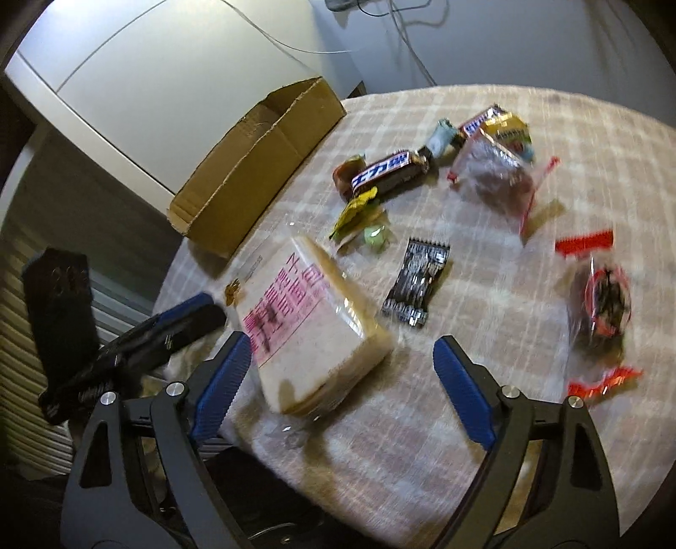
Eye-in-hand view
[request] How far does the camera sit from the spot at pixel column 259, row 330?
(1) 237 millimeters (2) 520 millimeters (3) 351 millimeters (4) 160 millimeters
[reply] 4
[request] How far does the camera sit from the spot at pixel column 409, row 188?
(1) 197 millimeters (2) 93 millimeters (3) 44 millimeters (4) 416 millimeters
[reply] 1
[request] How far does the camera sit from the spot at pixel column 231, row 75?
(1) 239 millimeters (2) 384 millimeters
[reply] 2
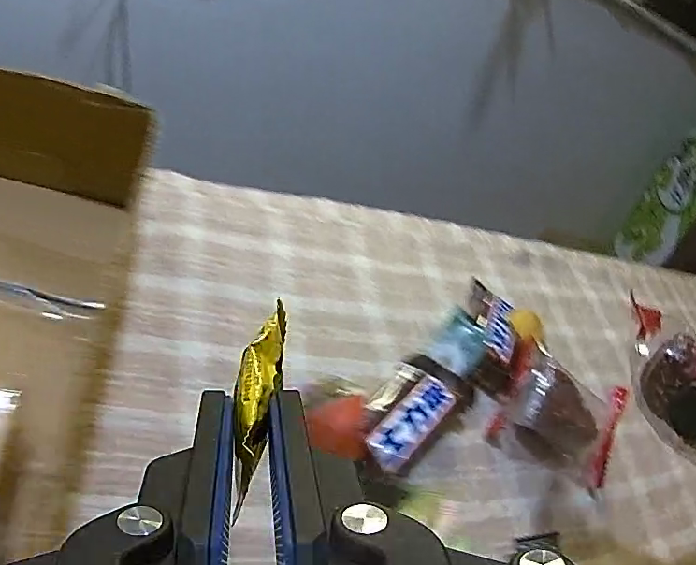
[request] How far does the camera sit from the spot at pixel column 680, row 10?
(1) 3212 millimeters (2) 1532 millimeters
[reply] 2
[request] How far does the camera sit from the spot at pixel column 592, row 332?
(1) 202 millimeters (2) 108 millimeters (3) 380 millimeters (4) 712 millimeters
[reply] 3
[request] How far does the camera sit from the spot at pixel column 40, row 445?
(1) 334 millimeters (2) 179 millimeters (3) 96 millimeters
[reply] 2
